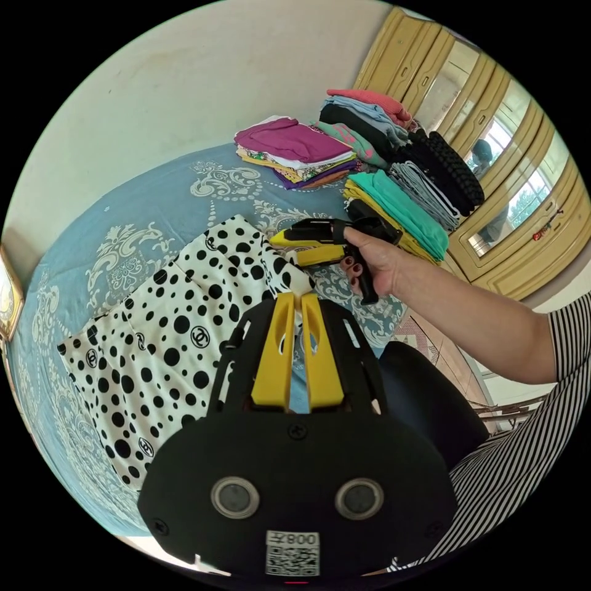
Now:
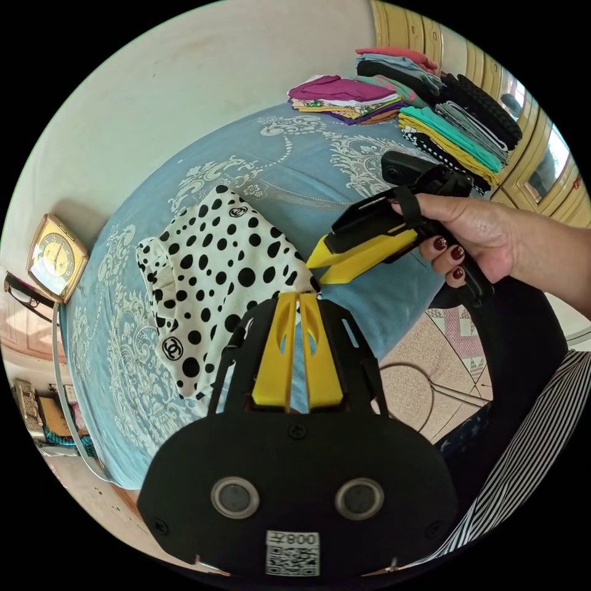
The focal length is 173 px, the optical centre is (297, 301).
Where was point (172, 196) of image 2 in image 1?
[90, 266]
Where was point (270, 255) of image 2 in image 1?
[175, 396]
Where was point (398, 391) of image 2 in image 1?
hidden
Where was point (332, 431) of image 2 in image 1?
on the gripper
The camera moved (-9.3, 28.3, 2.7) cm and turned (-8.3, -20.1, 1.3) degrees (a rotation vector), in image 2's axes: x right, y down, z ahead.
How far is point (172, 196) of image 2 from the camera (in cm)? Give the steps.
Same point in image 1: (90, 266)
Lens distortion: too large to triangulate
Depth by eye ≈ 58.1 cm
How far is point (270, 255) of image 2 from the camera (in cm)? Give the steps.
Same point in image 1: (175, 396)
Lens distortion: too large to triangulate
Depth by eye ≈ 39.3 cm
